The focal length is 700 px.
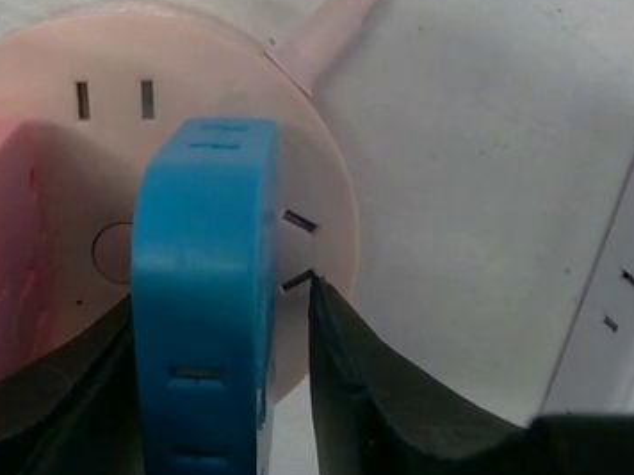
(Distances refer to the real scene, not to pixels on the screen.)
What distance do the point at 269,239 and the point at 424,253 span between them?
7.7 centimetres

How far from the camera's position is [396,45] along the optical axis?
16.6cm

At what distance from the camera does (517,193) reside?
0.602ft

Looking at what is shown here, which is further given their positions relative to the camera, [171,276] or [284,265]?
[284,265]

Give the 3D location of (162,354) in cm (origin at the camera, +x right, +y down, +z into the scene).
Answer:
(-2.0, 1.5, 9.1)

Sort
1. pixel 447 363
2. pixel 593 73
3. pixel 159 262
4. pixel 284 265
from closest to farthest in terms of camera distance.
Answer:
pixel 159 262
pixel 284 265
pixel 593 73
pixel 447 363

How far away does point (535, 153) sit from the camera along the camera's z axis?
0.180 metres

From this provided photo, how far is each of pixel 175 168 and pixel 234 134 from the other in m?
0.023

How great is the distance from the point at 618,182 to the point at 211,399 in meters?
0.135

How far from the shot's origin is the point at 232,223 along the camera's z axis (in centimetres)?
9.0

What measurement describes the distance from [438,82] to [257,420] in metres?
0.103

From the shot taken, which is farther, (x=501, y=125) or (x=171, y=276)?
(x=501, y=125)

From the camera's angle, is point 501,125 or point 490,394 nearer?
point 501,125

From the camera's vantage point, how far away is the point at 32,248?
0.126 meters

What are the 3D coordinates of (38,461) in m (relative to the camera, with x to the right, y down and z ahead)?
(-0.028, 0.022, 0.068)

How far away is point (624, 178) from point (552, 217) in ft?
0.067

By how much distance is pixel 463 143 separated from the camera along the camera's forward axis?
0.579ft

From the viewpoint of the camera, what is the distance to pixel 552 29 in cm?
16.9

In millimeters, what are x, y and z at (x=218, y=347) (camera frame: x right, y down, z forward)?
(-13, 14, 91)

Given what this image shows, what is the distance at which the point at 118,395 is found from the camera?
100 millimetres

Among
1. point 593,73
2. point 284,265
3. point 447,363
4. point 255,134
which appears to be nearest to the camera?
point 255,134

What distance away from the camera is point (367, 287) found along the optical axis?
0.616 ft

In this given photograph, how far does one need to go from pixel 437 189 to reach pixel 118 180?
82 mm
